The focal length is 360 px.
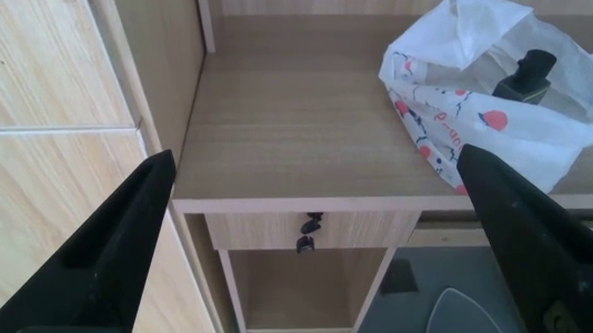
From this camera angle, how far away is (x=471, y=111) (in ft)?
1.39

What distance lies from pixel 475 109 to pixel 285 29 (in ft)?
1.33

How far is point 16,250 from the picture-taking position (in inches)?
20.13

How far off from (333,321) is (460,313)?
0.41 meters

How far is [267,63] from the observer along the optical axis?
0.62 metres

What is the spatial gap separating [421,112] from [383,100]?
95 mm

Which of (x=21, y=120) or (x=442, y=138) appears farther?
(x=442, y=138)

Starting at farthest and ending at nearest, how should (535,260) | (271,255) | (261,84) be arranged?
(271,255), (261,84), (535,260)

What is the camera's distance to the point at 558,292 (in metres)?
0.08

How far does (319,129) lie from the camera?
0.52m

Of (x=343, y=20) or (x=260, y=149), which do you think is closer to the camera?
(x=260, y=149)

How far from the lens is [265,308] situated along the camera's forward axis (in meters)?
0.93

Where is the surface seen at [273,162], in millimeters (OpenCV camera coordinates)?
(-30, -4, 478)

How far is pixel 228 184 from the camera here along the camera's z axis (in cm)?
45.1

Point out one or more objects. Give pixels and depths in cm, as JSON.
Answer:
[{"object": "bench", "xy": [292, 124], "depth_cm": 52.6}]

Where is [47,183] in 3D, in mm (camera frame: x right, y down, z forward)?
(-287, 20, 404)

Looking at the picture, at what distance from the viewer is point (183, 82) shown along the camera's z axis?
0.49 m

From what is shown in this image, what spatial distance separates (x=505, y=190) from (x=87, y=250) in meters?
0.11
